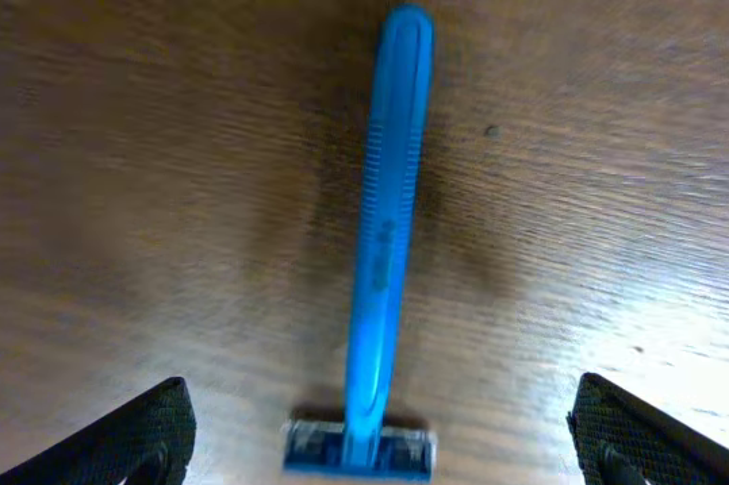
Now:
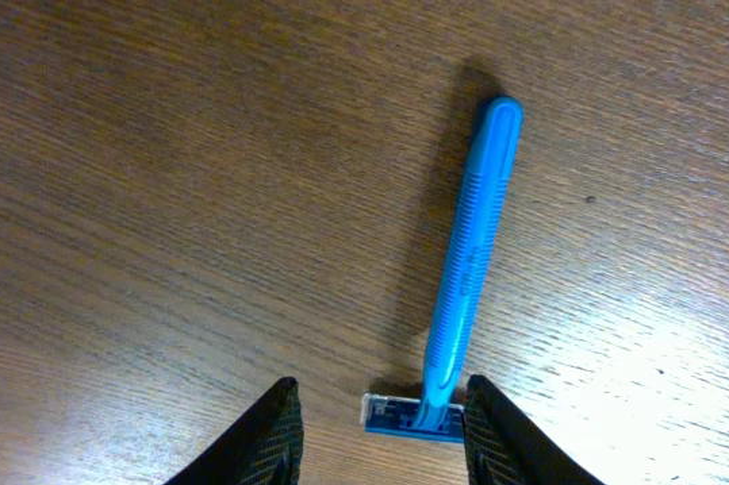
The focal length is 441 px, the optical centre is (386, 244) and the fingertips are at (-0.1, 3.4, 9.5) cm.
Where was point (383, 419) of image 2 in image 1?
[304, 458]
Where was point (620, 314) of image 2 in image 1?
[568, 280]
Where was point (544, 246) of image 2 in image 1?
[446, 204]
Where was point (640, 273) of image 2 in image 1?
[583, 223]
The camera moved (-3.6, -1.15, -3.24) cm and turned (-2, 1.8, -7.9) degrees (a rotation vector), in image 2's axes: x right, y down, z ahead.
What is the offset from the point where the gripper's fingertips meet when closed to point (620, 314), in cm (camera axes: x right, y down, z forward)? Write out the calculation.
In image 1: (568, 280)
Lens distortion: small
With the camera's turn undone = (568, 280) rotated by (2, -1.8, 7.9) degrees = (546, 288)
Shift in x = 546 − 620 = -74 px
Pixels from centre = 546 − 386 = 160 px
Depth = (focal length × move right − pixels from centre × move ahead) ÷ shift = (441 × (-3.6) − 160 × (-3.24)) ÷ (-74) = (-1587.6 − (-518.4)) ÷ (-74) = -1069.2 ÷ (-74) = 14.4 cm
Right of the camera = (x − centre x) × depth ÷ focal length = (620 − 386) × 14.4 ÷ 441 = 7.6 cm
Down from the camera = (y − centre y) × depth ÷ focal length = (314 − 244) × 14.4 ÷ 441 = 2.3 cm
Offset = (right, down, depth) − fingertips = (7.6, 2.3, 14.4) − (-0.1, 3.4, 9.5) = (7.7, -1.1, 4.9) cm
Between the fingers? no
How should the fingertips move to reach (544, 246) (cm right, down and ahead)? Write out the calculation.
In image 1: (446, 204)
Lens distortion: small
With the camera's turn undone = (446, 204) rotated by (2, -1.8, 7.9) degrees = (438, 196)
Shift in x = 438 − 544 = -106 px
Pixels from centre = 438 − 386 = 52 px
Depth = (focal length × move right − pixels from centre × move ahead) ÷ shift = (441 × (-3.6) − 52 × (-3.24)) ÷ (-106) = (-1587.6 − (-168.48)) ÷ (-106) = -1419.12 ÷ (-106) = 13.4 cm
Right of the camera = (x − centre x) × depth ÷ focal length = (544 − 386) × 13.4 ÷ 441 = 4.8 cm
Down from the camera = (y − centre y) × depth ÷ focal length = (246 − 244) × 13.4 ÷ 441 = 0.1 cm
Offset = (right, down, depth) − fingertips = (4.8, 0.1, 13.4) − (-0.1, 3.4, 9.5) = (4.9, -3.3, 3.9) cm
Between the fingers? no
